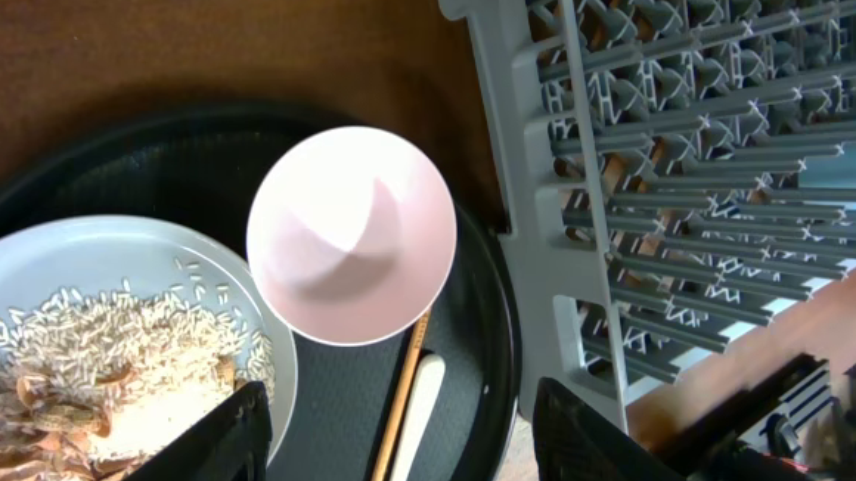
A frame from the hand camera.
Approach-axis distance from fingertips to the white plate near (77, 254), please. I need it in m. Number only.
0.142
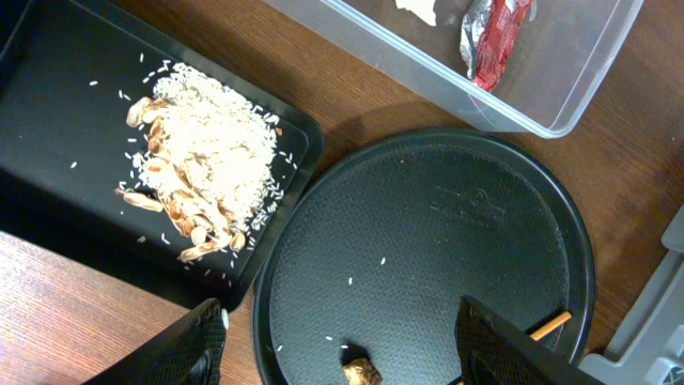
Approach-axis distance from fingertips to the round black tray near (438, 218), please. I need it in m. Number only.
0.236
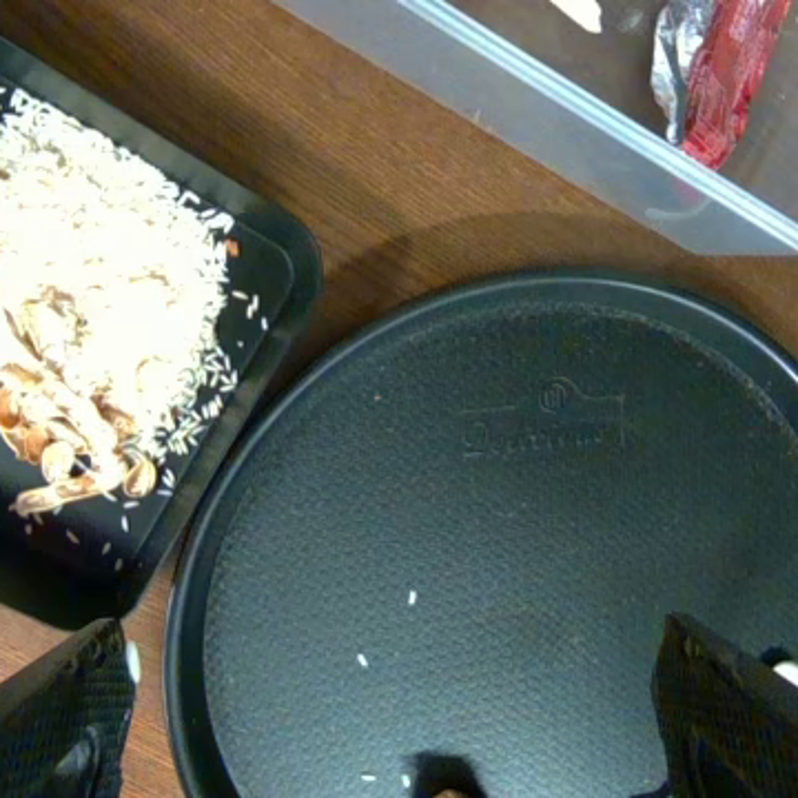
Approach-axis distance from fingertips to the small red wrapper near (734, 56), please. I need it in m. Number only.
0.279
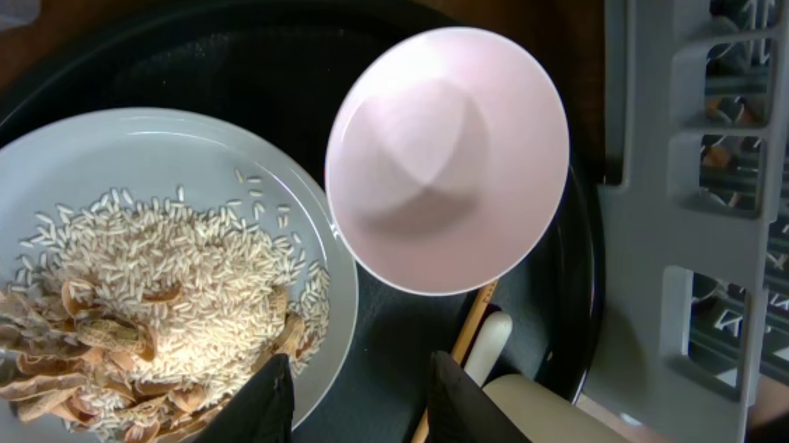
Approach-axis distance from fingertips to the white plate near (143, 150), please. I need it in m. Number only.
0.123
